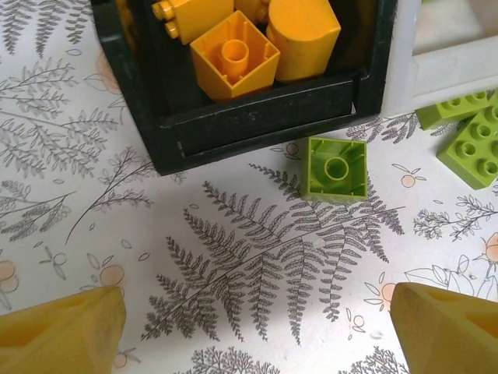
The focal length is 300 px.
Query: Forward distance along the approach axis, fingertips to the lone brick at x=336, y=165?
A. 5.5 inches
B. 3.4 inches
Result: B.
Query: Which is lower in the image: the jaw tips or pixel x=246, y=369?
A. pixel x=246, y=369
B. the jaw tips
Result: A.
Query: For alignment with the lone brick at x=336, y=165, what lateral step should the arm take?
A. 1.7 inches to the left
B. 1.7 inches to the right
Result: B.
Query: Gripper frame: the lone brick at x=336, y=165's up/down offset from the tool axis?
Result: 0.4 inches up
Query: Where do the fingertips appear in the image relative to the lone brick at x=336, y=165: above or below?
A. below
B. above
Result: A.
